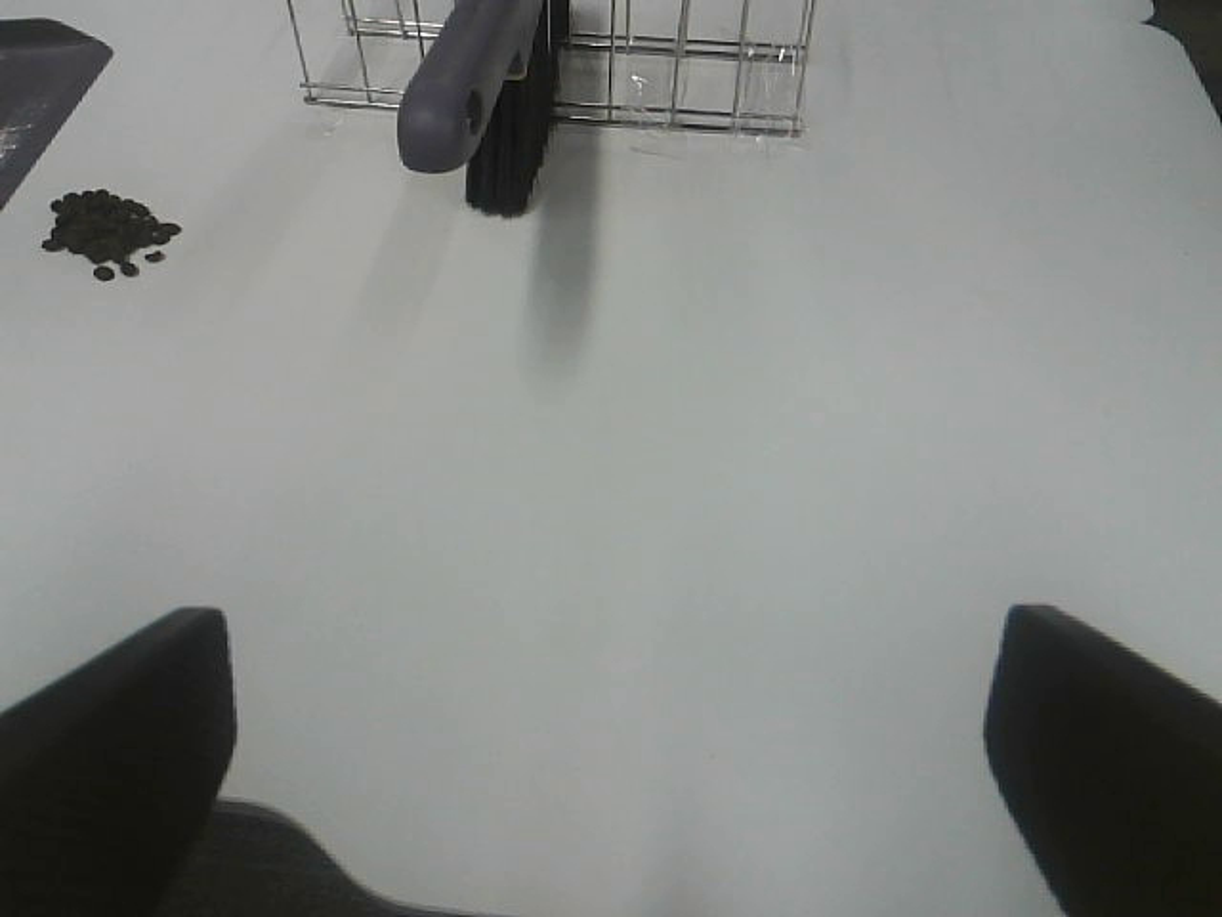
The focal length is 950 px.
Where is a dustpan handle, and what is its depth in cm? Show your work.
Location: (485, 39)
Edges: (425, 55), (496, 96)
Size in the image = √((496 − 425)² + (96 − 55)²) = 82 px
Real size ≈ 3.0 cm
Depth = focal length × real size / size in the image = 950 × 3.0 / 82 = 34.8 cm
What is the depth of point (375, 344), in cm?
46.5
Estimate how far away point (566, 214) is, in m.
0.525
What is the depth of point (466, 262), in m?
0.501
